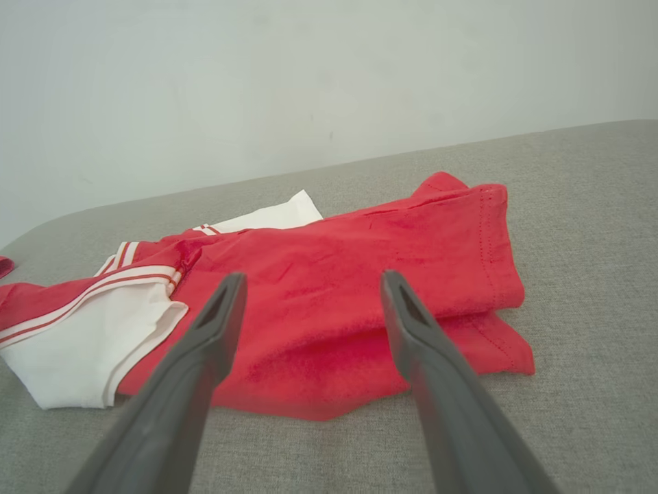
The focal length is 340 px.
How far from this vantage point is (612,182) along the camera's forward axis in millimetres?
299

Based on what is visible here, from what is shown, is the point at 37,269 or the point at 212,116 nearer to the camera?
the point at 37,269

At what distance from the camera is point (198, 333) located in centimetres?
8.3

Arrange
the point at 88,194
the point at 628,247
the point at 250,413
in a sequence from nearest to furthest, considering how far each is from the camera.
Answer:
the point at 250,413, the point at 628,247, the point at 88,194

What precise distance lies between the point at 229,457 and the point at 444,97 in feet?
1.94

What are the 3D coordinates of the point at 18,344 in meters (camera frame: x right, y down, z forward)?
(-0.249, 0.077, 0.253)

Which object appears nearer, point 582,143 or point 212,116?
point 582,143

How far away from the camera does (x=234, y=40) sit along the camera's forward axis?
1.902 feet

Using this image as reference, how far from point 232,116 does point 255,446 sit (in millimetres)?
605

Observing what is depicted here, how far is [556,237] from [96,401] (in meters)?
0.36

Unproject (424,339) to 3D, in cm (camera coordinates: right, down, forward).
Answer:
(2.4, 2.3, 8.3)

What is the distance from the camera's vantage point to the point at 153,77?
2.075 feet

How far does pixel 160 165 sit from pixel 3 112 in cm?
36.7

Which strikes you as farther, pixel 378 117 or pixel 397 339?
pixel 378 117

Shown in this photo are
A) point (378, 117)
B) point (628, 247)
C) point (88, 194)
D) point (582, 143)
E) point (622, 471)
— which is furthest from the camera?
point (88, 194)

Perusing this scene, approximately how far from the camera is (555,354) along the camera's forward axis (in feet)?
0.61

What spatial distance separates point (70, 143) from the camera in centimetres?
73.6

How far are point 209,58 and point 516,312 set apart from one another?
630 mm

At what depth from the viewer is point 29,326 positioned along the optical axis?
26.0cm

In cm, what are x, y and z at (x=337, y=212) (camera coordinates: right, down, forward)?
(0.9, -3.5, 34.9)

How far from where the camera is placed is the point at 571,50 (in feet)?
1.66

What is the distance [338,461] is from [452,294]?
0.11 meters

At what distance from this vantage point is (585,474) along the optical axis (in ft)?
0.47
